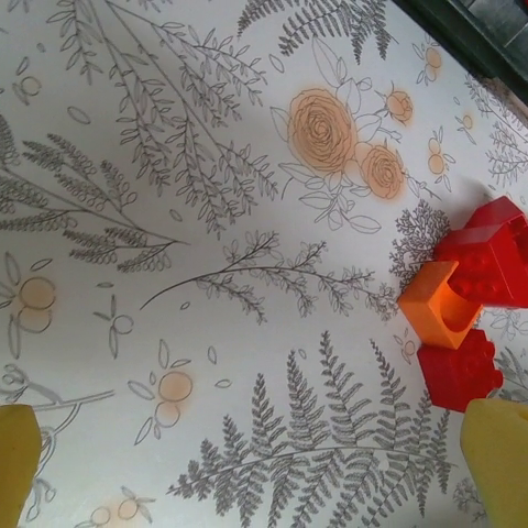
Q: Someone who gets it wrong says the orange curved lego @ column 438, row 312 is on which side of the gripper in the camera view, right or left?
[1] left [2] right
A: 1
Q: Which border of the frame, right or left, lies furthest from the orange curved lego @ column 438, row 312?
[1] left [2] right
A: 1
